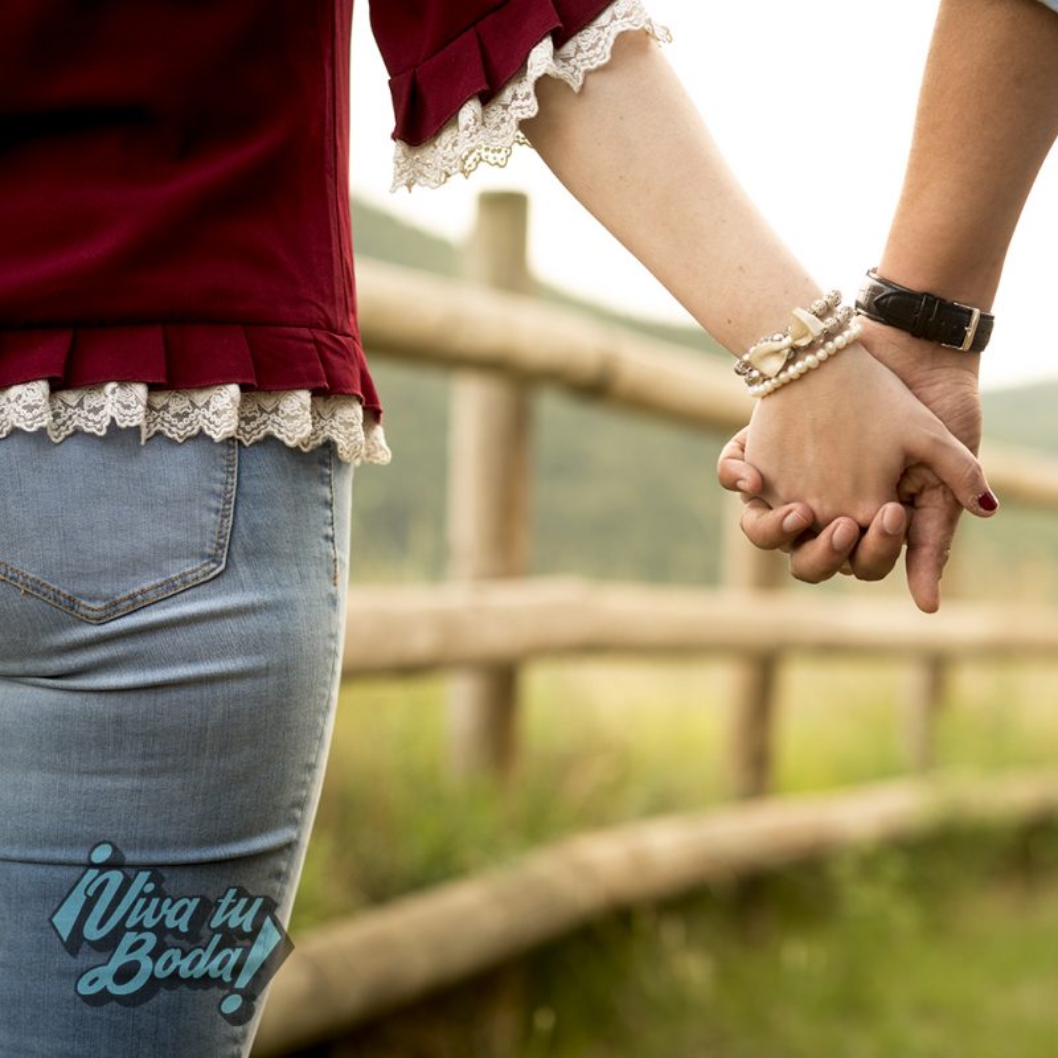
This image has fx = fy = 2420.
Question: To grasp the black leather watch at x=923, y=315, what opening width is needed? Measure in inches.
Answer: Roughly 0.9 in.

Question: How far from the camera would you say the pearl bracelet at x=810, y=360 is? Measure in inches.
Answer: Roughly 43.7 in.

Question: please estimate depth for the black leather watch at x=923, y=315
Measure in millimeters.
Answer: Roughly 1142 mm.

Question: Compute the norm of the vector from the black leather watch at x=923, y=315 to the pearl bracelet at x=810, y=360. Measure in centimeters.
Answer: Roughly 6.7 cm.

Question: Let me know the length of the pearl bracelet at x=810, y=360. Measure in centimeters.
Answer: Roughly 5.8 cm.

